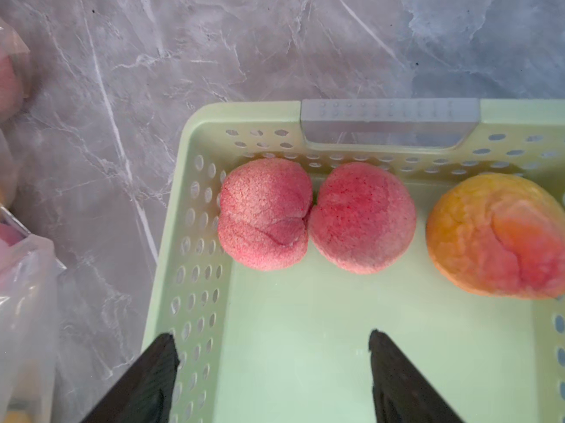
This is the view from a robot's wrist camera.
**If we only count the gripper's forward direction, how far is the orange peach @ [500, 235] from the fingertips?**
4.7 cm.

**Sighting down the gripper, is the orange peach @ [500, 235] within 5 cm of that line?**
Nope.

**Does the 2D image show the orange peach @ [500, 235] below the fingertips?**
Nope.

